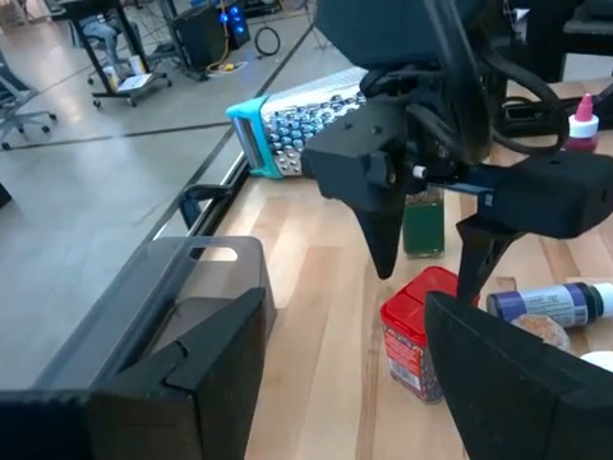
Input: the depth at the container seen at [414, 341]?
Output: 0.28 m.
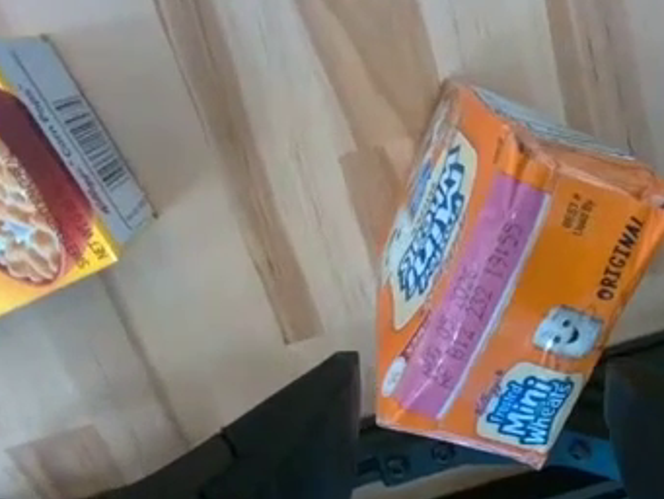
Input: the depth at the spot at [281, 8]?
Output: 0.22 m.
